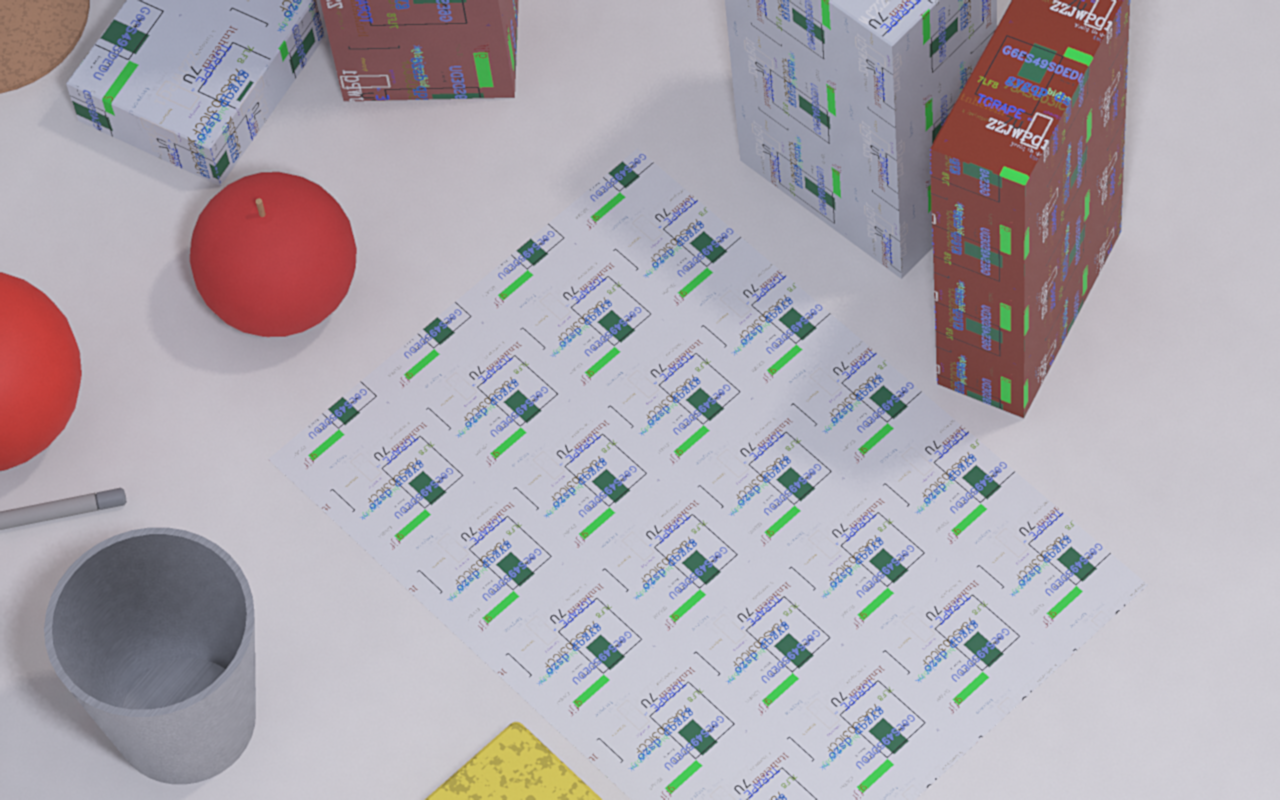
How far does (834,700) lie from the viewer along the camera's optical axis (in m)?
1.818

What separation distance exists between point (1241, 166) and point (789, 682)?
0.303 m

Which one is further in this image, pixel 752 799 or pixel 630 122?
pixel 630 122

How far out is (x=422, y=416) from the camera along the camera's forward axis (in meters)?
1.894

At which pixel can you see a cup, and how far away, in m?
(159, 650), 1.836 m

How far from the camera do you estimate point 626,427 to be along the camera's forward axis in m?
1.885

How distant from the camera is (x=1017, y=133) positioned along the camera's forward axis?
1.727 m

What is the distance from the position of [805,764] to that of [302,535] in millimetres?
231

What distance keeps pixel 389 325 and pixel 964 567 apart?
0.265 meters

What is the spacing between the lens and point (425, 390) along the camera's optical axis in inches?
74.81

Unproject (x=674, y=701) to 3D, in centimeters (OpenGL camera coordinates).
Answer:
(1.4, -12.0, -182.2)

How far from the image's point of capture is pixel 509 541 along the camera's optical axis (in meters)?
1.863

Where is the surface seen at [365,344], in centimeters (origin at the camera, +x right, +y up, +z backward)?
(-11.4, 2.3, -191.3)

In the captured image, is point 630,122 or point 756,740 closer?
point 756,740

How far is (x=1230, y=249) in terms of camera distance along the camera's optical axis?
190.6 centimetres

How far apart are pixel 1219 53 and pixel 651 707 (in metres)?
0.386

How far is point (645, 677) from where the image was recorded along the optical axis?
1.828m
